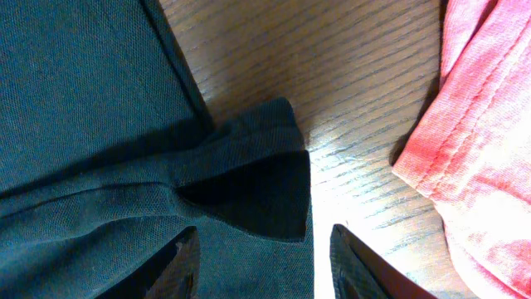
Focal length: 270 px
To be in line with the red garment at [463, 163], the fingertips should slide 8.1 cm to the right.
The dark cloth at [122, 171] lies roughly 7.1 cm from the fingertips.
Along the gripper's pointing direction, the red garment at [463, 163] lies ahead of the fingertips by 2.4 cm.
